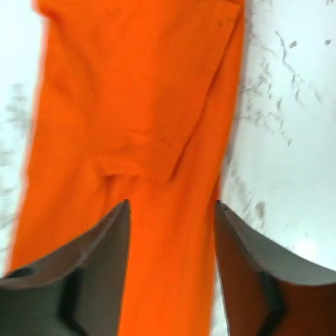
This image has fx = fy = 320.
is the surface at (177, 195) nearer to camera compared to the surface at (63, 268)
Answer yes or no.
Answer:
No
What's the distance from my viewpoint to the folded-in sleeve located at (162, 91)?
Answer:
Its depth is about 291 mm.
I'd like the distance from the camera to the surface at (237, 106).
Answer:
Around 283 mm.
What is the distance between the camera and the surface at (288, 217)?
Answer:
Somewhere near 267 mm.
